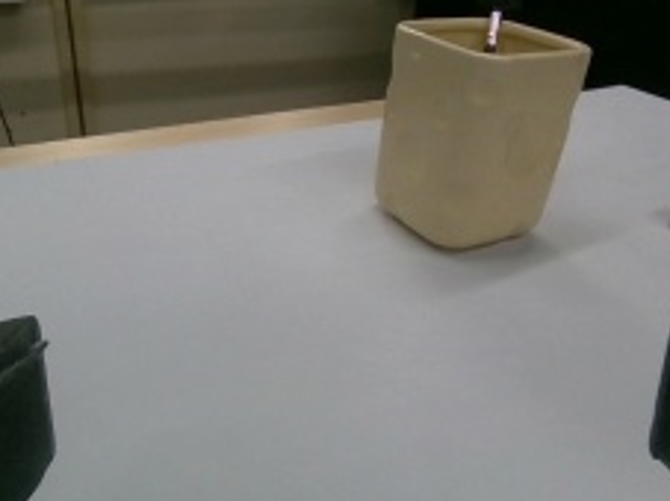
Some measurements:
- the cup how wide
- 3.8 in
